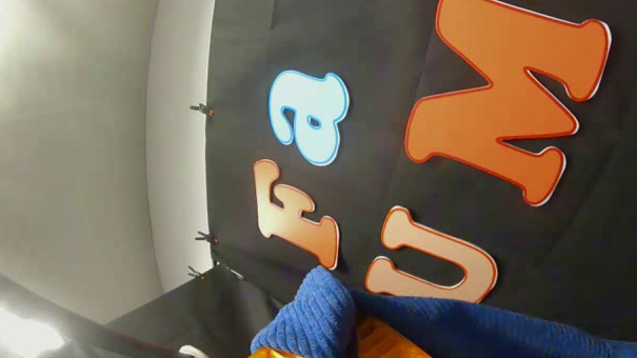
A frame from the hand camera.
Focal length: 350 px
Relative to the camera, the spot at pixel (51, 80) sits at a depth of 0.837 meters.
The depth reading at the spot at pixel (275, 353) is 0.105 meters.
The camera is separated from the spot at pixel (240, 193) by 0.957 meters.
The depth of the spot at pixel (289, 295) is 0.913 meters.
